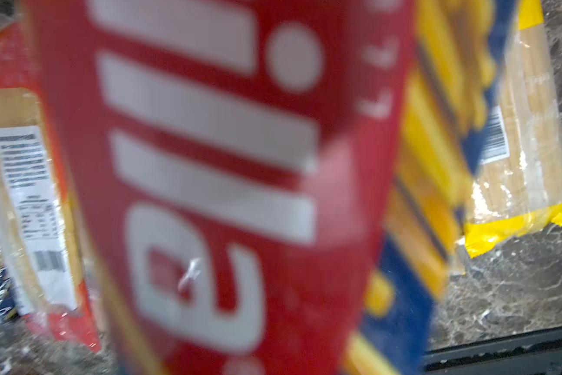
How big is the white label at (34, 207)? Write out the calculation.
Physical span ≈ 15.7 cm
Edges: (14, 127), (60, 304)
Apparent span = √((60 - 14)² + (304 - 127)²) = 183 px
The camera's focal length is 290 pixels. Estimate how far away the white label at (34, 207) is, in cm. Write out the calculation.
Depth = focal length × physical span / apparent span = 290 × 15.7 / 183 = 24.9 cm
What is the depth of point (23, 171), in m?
0.241
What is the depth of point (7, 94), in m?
0.229
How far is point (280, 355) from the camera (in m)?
0.066
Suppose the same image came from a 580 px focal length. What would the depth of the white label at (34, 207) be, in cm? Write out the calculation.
Depth = focal length × physical span / apparent span = 580 × 15.7 / 183 = 49.8 cm
